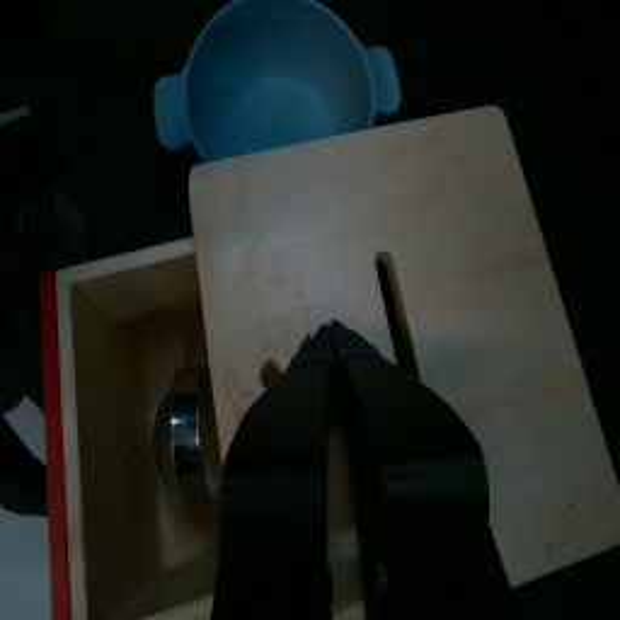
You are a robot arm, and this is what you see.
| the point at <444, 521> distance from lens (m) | 0.071 |
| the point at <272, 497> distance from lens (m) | 0.071 |
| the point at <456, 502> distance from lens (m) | 0.071 |
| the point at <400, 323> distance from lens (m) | 0.158 |
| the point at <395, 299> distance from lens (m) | 0.159 |
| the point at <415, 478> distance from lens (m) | 0.071 |
